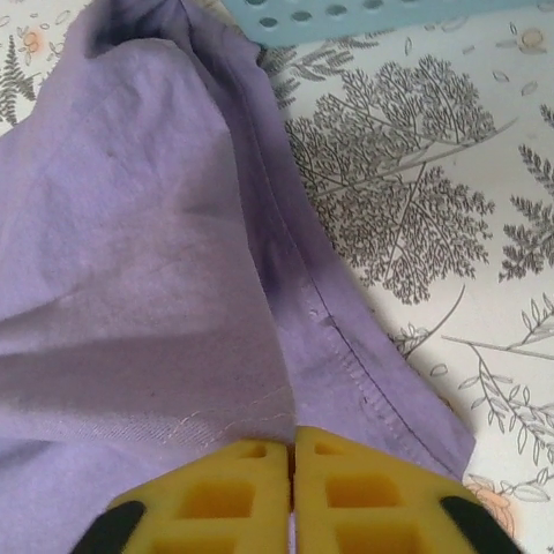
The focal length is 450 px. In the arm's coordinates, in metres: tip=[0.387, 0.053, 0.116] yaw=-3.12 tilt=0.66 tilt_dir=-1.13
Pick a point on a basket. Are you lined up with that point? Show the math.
Basket: at (270, 22)
Going straight down, the gripper lands at: (360, 397)
Offset right in the picture ≈ -0.027 m
Offset up in the picture ≈ 0.160 m
Picture right, in the arm's axes = (cos(yaw), sin(yaw)) = (cos(-3.12), sin(-3.12)) = (-1.000, -0.022)
Picture up, in the arm's axes = (-sin(yaw), cos(yaw)) = (0.022, -1.000)
Move = offset right × picture right + offset up × picture up = -0.027 × (-1.000, -0.022) + 0.160 × (0.022, -1.000) = (0.031, -0.159) m
Target = tip + move = (0.387, 0.053) + (0.031, -0.159) = (0.418, -0.106) m
Length of the move = √(0.031² + (-0.159)²) = 0.162 m
Lined up (within 0.02 m)? 0.162 ≥ 0.02, so no
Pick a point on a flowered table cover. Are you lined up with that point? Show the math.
Flowered table cover: at (472, 150)
Going straight down, the gripper lands at: (360, 397)
Offset right in the picture ≈ 0.051 m
Offset up in the picture ≈ 0.099 m
Picture right, in the arm's axes = (cos(yaw), sin(yaw)) = (cos(-3.12), sin(-3.12)) = (-1.000, -0.022)
Picture up, in the arm's axes = (-sin(yaw), cos(yaw)) = (0.022, -1.000)
Move = offset right × picture right + offset up × picture up = 0.051 × (-1.000, -0.022) + 0.099 × (0.022, -1.000) = (-0.049, -0.100) m
Target = tip + move = (0.387, 0.053) + (-0.049, -0.100) = (0.338, -0.047) m
Length of the move = √((-0.049)² + (-0.100)²) = 0.111 m
Lined up (within 0.02 m)? 0.111 ≥ 0.02, so no
